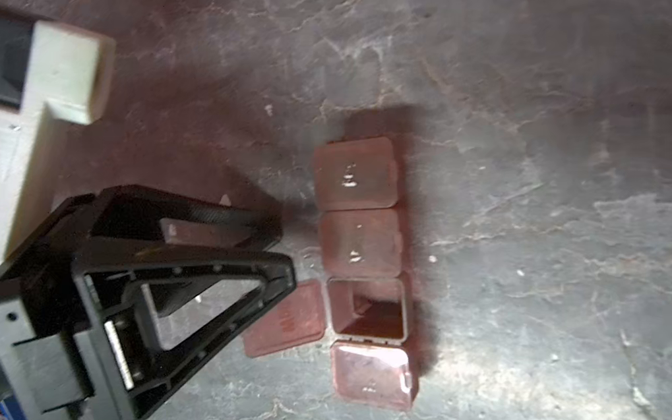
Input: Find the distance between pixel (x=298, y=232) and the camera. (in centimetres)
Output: Depth: 24.1 cm.
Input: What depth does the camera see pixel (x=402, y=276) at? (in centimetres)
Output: The camera is 19.6 cm from pixel (x=402, y=276).
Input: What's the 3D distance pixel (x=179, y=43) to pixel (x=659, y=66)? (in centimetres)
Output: It comes to 24.0 cm.
